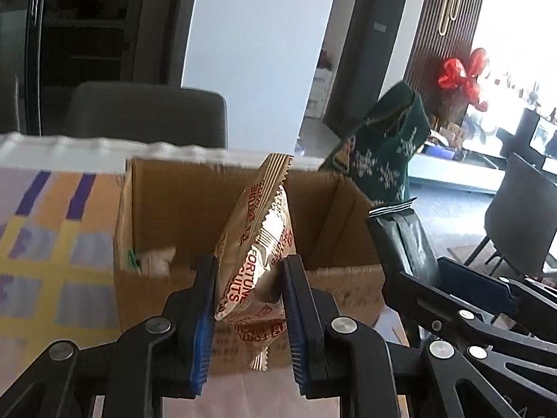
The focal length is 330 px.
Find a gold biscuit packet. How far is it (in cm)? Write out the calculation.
Location: (258, 236)
Endpoints: (215, 255), (278, 263)
Apparent size = sqrt((278 - 215)^2 + (263 - 255)^2) = 64 px
Physical size ≈ 2.3 cm
Depth = focal length * physical size / apparent size = 330 * 2.3 / 64 = 11.9 cm
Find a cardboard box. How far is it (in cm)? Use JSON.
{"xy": [178, 205], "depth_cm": 32.6}
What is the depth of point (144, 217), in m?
0.326
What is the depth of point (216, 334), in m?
0.224
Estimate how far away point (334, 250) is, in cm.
36.4
